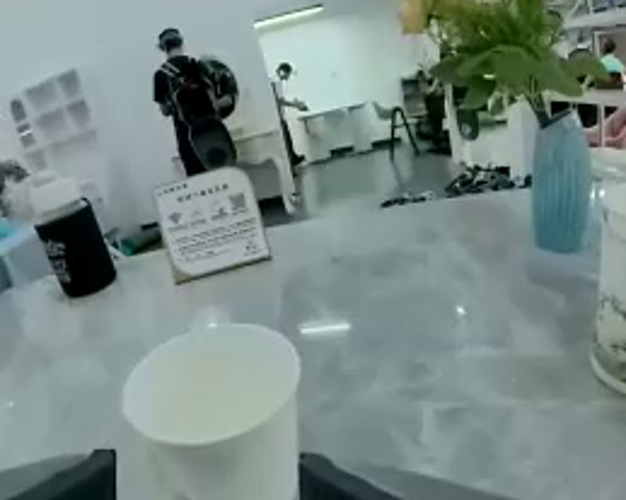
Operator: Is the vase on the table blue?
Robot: Yes, the vase is blue.
Operator: how about the sign card at (216, 223), is it farther than 35 inches from the camera
True or false?
Robot: False
Operator: Answer this for the image: the plain paper cup at (209, 426) closer to the camera than the table at (431, 361)? True or false?
Robot: True
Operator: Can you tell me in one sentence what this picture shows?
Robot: A white cup stands on a shiny grey marbled tabletop along with a few other items, with people and furniture in a bright room behind it.
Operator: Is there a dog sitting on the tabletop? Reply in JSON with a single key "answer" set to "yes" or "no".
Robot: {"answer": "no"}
